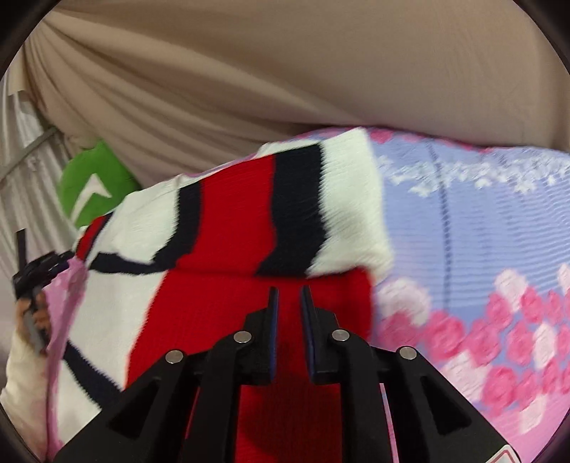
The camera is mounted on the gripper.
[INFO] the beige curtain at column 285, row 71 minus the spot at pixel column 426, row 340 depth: 4 in
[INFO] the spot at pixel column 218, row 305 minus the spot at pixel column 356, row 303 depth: 1 in
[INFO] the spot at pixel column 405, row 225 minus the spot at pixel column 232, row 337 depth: 4 in
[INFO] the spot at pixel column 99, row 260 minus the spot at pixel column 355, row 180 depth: 3 in
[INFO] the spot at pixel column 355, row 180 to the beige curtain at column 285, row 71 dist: 7 in
